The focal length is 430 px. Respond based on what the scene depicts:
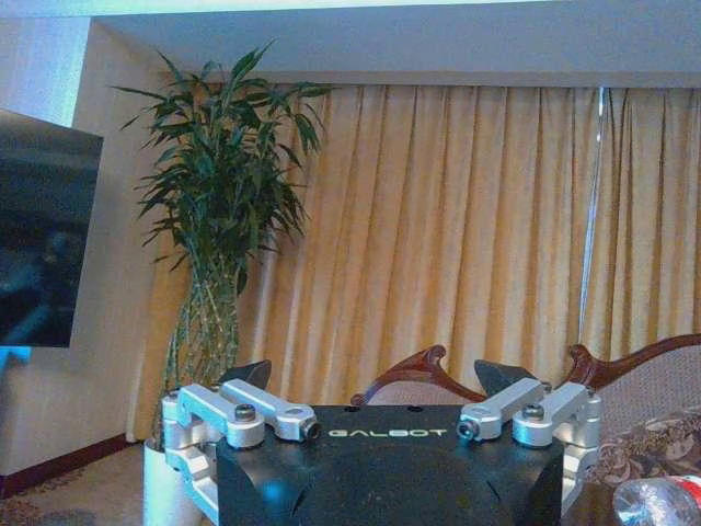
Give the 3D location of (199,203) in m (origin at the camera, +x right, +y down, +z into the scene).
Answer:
(-0.643, -0.276, 1.816)

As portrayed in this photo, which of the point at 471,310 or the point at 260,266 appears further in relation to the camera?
the point at 260,266

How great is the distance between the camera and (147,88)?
2436 millimetres

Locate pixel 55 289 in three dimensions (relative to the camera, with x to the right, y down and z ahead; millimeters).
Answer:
(-1265, 90, 1822)

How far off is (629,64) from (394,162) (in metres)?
1.210

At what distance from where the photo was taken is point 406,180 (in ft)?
8.172

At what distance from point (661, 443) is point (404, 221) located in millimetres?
1530

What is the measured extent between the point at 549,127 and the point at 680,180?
713 mm

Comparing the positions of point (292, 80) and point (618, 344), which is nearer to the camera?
point (618, 344)

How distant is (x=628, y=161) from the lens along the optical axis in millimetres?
2276

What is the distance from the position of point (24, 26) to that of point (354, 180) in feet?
6.061

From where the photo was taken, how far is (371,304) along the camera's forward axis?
2.446m

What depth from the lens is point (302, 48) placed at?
216.7 cm

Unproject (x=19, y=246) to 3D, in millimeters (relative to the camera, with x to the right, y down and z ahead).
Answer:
(-1360, -92, 1745)

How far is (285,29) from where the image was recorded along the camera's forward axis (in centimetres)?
201.6

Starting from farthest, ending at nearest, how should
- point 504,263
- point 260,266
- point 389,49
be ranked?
point 260,266
point 504,263
point 389,49

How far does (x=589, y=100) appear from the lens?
2.328m

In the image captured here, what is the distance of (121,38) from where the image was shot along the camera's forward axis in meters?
2.246

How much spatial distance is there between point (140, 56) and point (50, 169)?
0.968m

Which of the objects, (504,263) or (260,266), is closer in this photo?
(504,263)

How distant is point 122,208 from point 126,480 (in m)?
1.438

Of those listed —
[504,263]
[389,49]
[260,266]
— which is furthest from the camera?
[260,266]

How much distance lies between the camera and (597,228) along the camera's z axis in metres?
2.240
